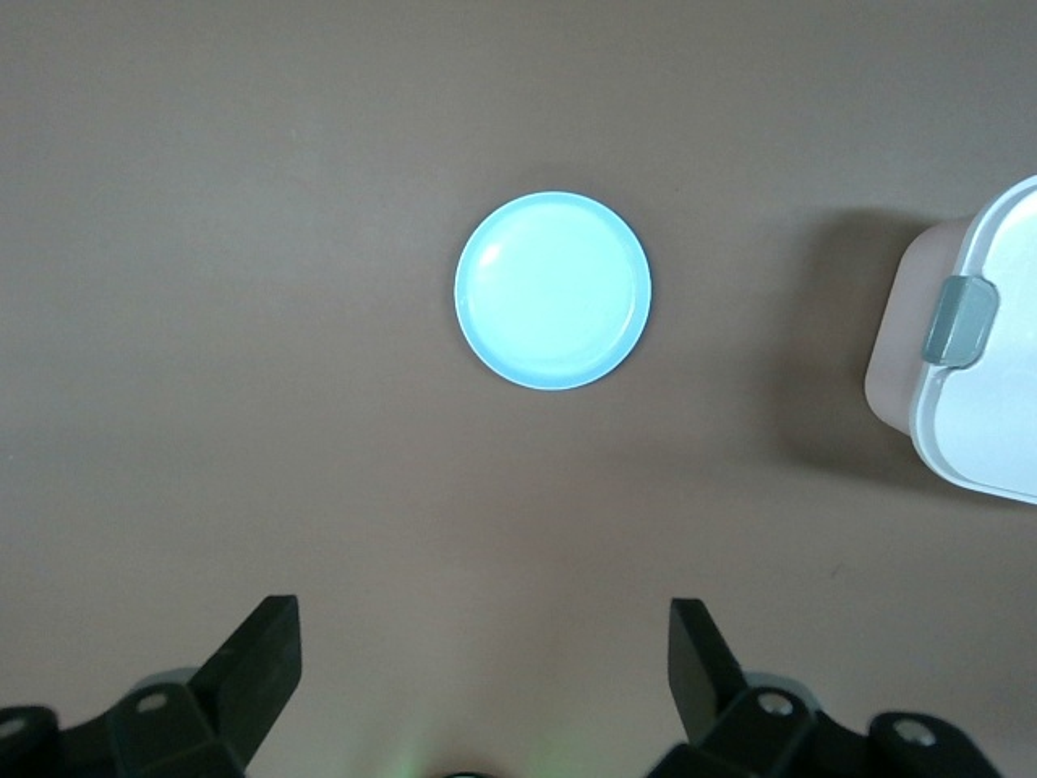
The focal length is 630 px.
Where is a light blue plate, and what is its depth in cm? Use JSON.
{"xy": [553, 290], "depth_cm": 60.6}
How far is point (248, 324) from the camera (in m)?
0.633
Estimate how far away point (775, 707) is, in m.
0.104
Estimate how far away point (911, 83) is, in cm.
56.6
